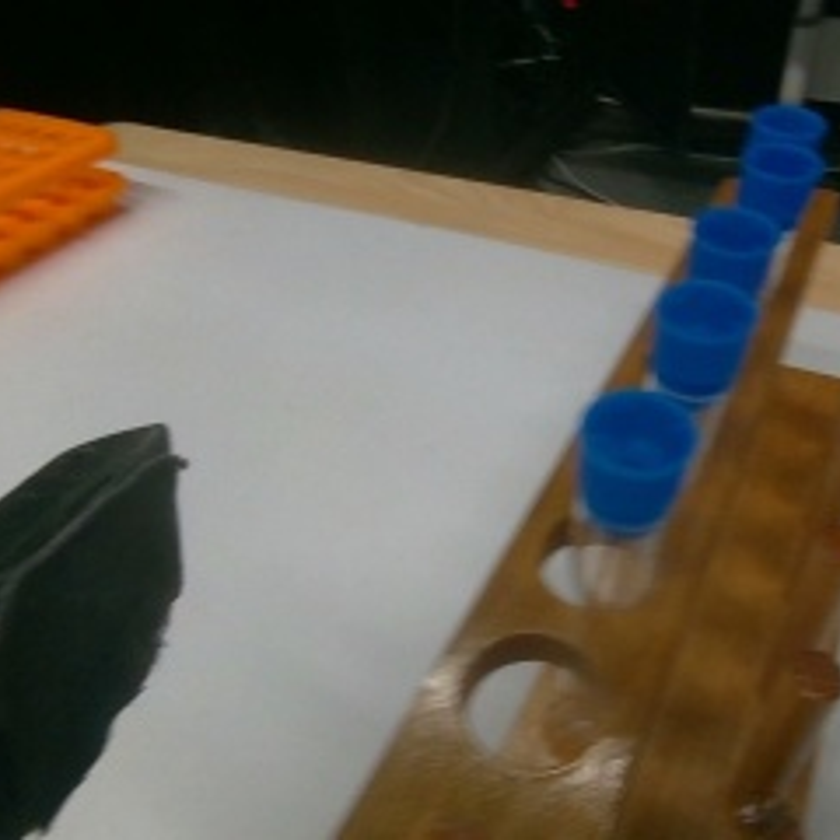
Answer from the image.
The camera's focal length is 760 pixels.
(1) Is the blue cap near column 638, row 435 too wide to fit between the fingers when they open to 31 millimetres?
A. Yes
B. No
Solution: B
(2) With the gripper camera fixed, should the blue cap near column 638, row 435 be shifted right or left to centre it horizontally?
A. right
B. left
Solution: B
